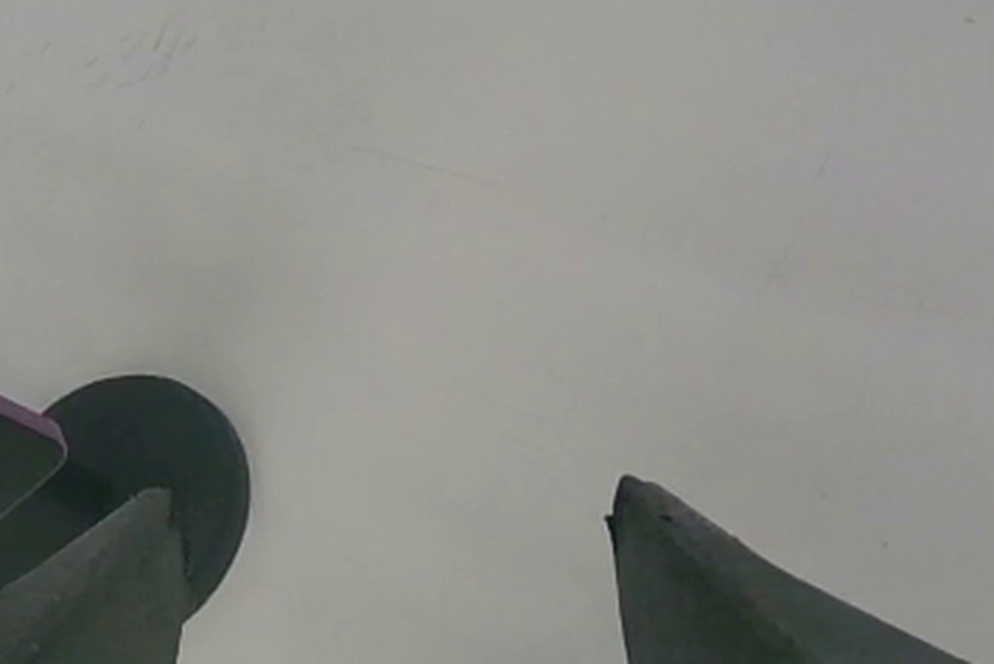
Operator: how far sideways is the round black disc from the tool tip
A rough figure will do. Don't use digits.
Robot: Ten centimetres to the left.
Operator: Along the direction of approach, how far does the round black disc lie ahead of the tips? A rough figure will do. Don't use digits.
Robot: Eighteen centimetres.
